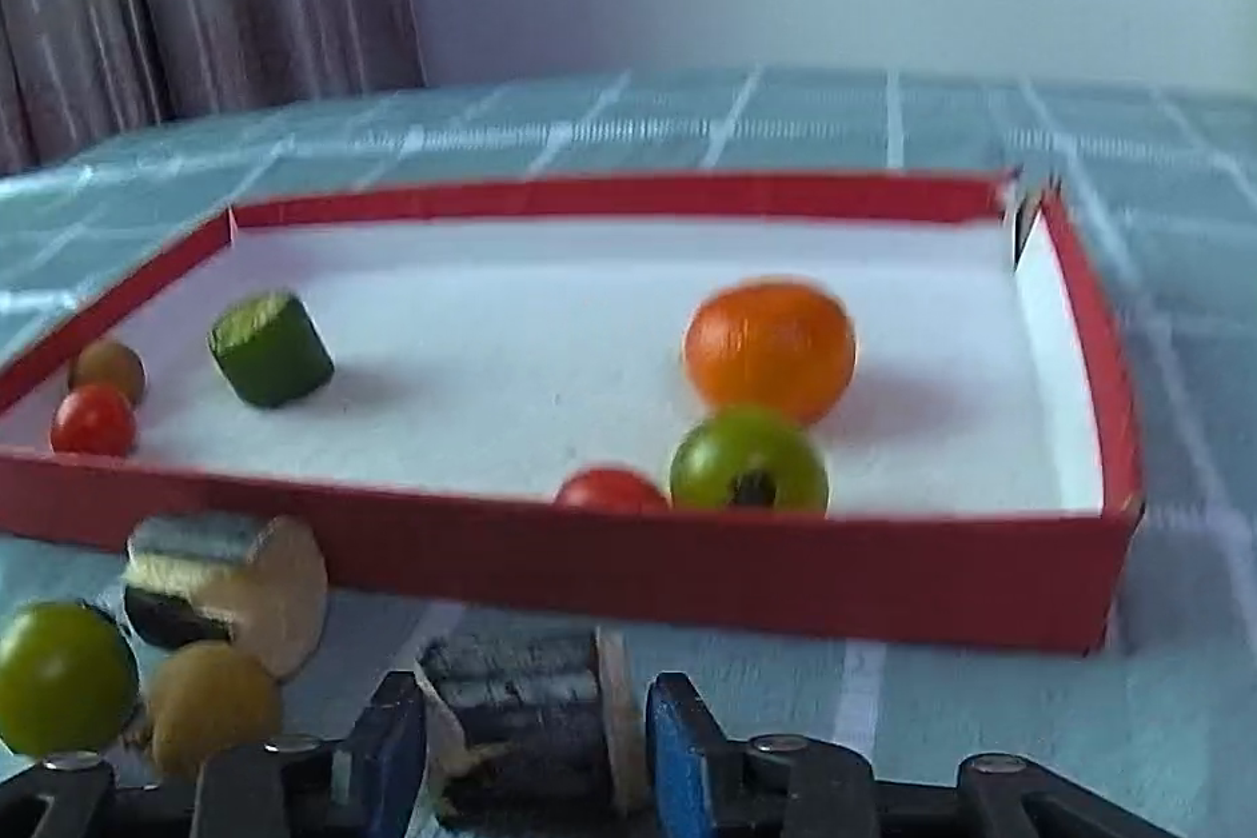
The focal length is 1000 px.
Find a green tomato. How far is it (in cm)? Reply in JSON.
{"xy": [743, 457], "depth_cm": 20.1}
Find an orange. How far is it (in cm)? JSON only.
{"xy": [765, 343], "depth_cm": 24.9}
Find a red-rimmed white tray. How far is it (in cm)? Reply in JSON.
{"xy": [498, 331], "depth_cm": 33.2}
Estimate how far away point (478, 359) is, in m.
0.32
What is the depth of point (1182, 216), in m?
0.35
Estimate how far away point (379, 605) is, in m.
0.22
